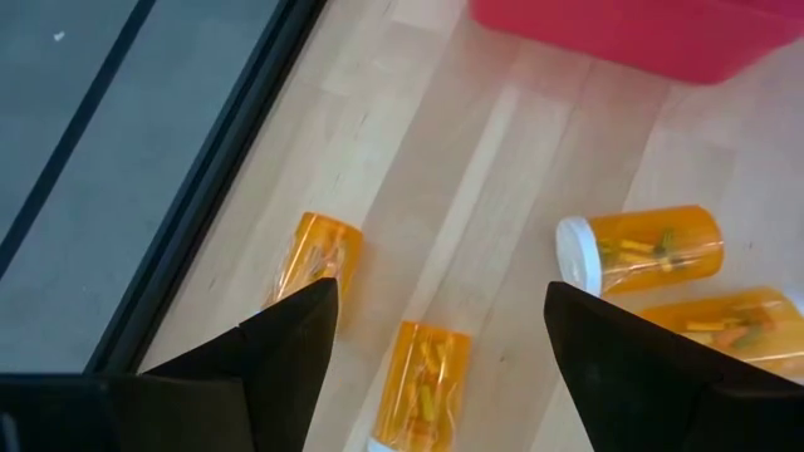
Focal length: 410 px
For pointing at the pink bin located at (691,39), the required shift in the wrist image is up.
Measured along the approach axis, the fingertips are short of the pink bin by 5.3 inches.
Of the orange bottle located at (651,249) and the white cap located at (575,244), the one closer to the gripper's fingertips is the white cap.
The lateral offset of the pink bin from the gripper fingertips is 5.4 inches to the right.
